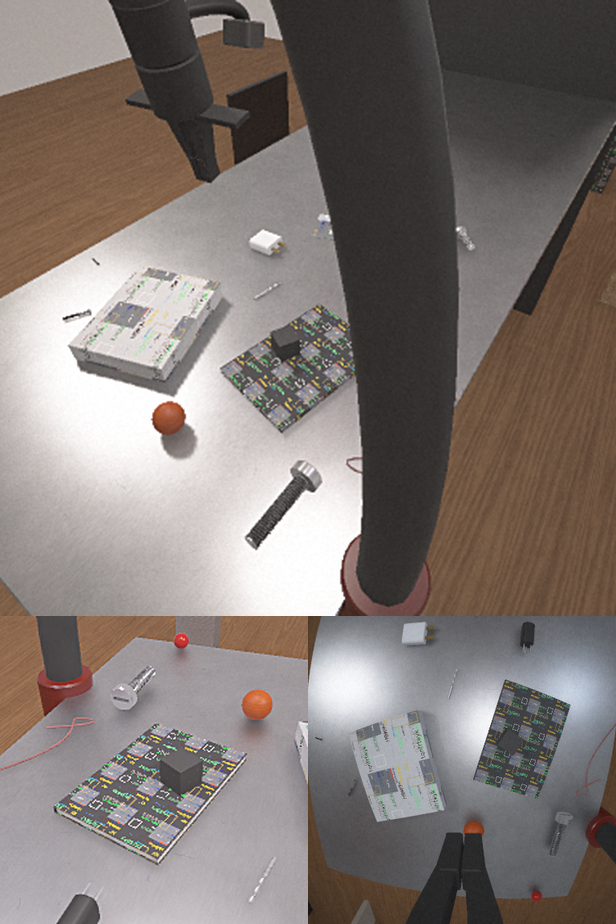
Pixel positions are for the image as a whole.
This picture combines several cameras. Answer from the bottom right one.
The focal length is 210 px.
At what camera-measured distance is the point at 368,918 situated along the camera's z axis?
168.6 cm

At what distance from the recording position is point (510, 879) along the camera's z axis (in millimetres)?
468

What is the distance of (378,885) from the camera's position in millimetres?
1680

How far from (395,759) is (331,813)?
0.853 ft

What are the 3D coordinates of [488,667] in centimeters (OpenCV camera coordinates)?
(4.8, -19.3, 36.3)

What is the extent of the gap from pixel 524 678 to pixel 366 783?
0.372 meters

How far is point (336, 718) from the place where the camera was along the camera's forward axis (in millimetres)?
407

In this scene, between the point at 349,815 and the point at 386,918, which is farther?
the point at 386,918

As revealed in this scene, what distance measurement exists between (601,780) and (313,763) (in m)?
0.679

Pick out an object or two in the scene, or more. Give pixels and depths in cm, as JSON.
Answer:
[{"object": "charger", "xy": [527, 636], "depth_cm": 31.3}, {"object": "block", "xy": [509, 741], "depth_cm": 35.0}, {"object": "bolt", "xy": [562, 822], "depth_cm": 38.5}, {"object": "book", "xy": [537, 748], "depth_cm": 38.1}, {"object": "ball", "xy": [473, 827], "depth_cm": 40.0}, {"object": "box", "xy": [398, 768], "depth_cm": 38.7}]

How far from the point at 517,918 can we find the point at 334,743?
2136mm

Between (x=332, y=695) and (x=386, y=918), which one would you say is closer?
(x=332, y=695)

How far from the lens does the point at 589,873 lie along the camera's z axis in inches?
59.06

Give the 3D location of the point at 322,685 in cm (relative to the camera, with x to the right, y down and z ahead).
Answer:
(-33.1, -19.5, 39.1)

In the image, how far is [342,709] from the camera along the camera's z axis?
40.1 cm

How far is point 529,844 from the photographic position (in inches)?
17.34

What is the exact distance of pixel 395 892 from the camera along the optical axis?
1.683m

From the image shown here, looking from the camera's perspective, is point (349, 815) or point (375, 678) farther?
point (349, 815)
